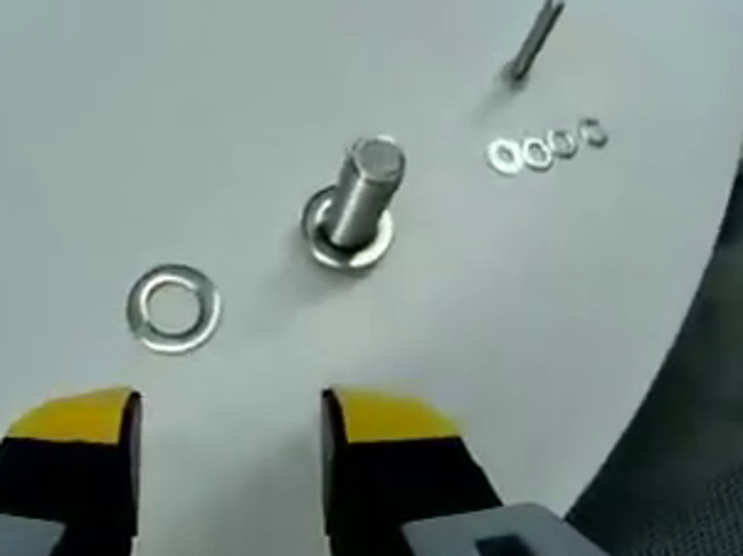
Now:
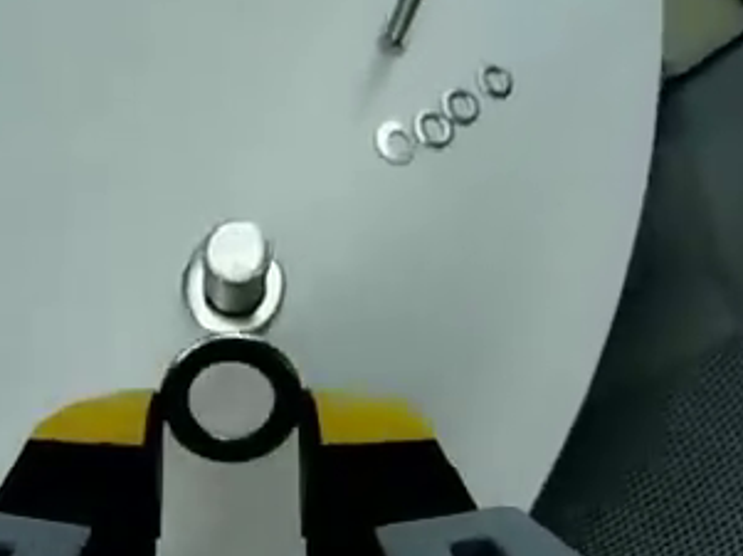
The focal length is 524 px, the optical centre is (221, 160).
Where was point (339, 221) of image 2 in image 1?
[443, 207]
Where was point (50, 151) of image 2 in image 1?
[200, 89]
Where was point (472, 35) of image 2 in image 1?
[582, 88]
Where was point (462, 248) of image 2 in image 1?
[544, 260]
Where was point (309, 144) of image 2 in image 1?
[429, 139]
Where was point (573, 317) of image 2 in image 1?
[631, 353]
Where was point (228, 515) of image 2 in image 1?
[276, 452]
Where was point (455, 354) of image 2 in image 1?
[522, 353]
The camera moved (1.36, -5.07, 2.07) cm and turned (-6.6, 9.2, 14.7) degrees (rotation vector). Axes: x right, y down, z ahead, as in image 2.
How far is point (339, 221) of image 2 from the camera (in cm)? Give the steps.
Same point in image 1: (443, 207)
Lens distortion: too large to triangulate
Depth ≈ 21.1 cm
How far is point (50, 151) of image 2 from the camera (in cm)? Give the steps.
Same point in image 1: (200, 89)
Lens distortion: small
With the camera's turn undone = (200, 89) rotated by (6.6, -9.2, -14.7) degrees = (88, 44)
Shift in y = 44 - 151 = -107 px
Pixels from centre = 44 - 160 = -116 px
Depth = (focal length * move down - pixels from centre * move ahead) / shift = (524 * (-5.07) - (-116) * 2.07) / (-107) = (-2656.68 - (-240.12)) / (-107) = -2416.56 / (-107) = 22.6 cm
